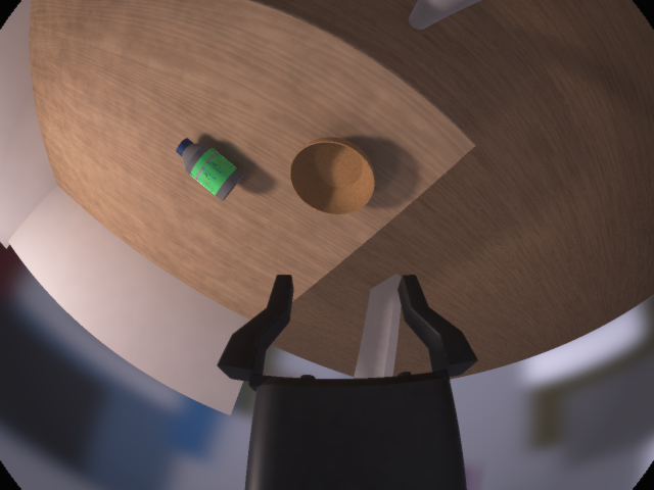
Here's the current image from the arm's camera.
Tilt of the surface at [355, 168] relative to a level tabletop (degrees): 0 deg
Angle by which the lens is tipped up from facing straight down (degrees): 49 deg
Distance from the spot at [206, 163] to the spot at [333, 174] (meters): 0.19 m
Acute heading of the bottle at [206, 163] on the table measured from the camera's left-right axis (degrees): 43 deg
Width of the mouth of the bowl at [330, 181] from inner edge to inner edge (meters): 0.11 m
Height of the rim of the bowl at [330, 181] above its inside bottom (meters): 0.04 m
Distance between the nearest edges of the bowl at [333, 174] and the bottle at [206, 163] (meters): 0.10 m
